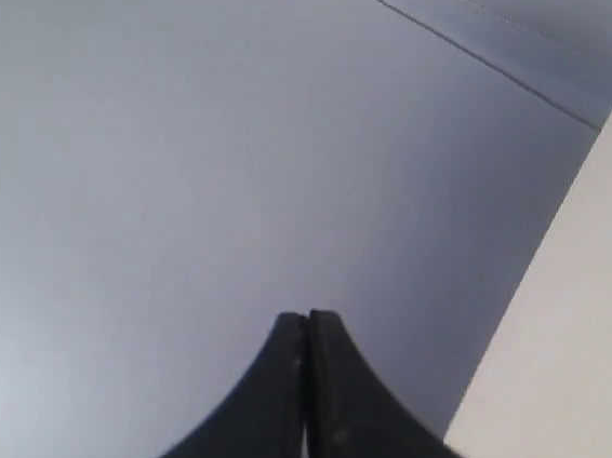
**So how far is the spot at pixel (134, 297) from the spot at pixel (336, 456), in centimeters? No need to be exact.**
Somewhere around 87 centimeters.

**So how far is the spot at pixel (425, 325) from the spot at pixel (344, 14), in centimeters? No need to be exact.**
Somewhere around 53 centimeters.

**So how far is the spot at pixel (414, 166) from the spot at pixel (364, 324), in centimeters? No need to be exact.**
Somewhere around 28 centimeters.

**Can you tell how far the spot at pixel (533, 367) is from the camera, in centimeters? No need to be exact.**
Maybe 56 centimeters.

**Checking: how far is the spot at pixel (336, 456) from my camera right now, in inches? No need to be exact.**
About 3 inches.

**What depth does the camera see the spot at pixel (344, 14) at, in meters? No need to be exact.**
0.87 meters, roughly.

